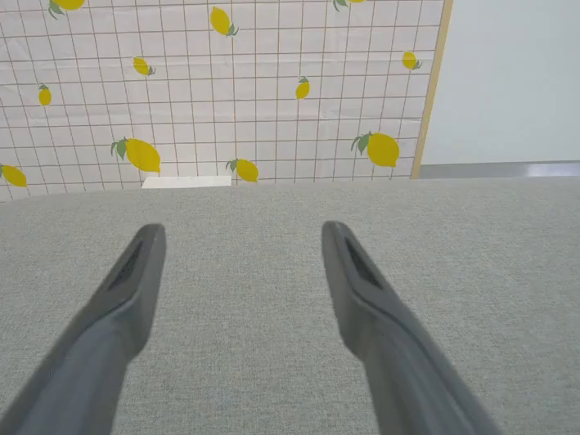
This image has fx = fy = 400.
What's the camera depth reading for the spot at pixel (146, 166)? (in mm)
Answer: Looks like 955 millimetres.
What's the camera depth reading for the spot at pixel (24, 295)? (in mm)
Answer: Looks like 292 millimetres.
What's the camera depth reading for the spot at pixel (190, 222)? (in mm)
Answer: Looks like 388 millimetres.
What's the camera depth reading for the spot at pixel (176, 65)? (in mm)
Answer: Looks like 842 millimetres.
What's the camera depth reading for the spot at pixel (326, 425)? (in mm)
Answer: Looks like 222 millimetres.
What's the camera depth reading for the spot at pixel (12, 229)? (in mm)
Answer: Looks like 381 millimetres.
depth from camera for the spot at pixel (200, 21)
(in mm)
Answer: Somewhere near 804 millimetres.
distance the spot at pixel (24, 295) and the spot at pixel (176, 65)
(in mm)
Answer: About 680 millimetres, straight-line.
